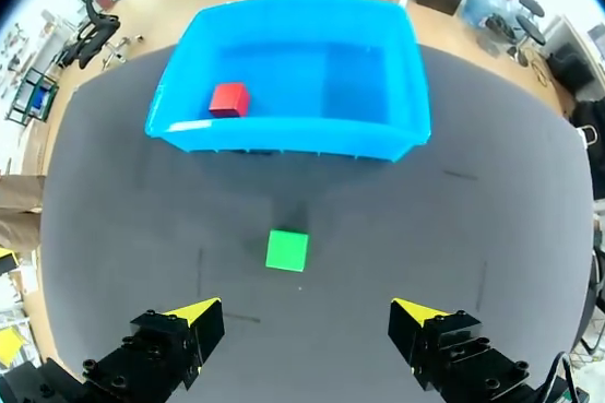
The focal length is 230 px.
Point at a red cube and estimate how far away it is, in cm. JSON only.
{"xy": [229, 99], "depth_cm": 18.5}
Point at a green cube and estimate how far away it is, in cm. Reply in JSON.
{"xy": [287, 249], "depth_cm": 17.9}
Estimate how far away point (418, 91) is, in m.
0.139
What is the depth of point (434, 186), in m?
0.205
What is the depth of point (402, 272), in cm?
20.3
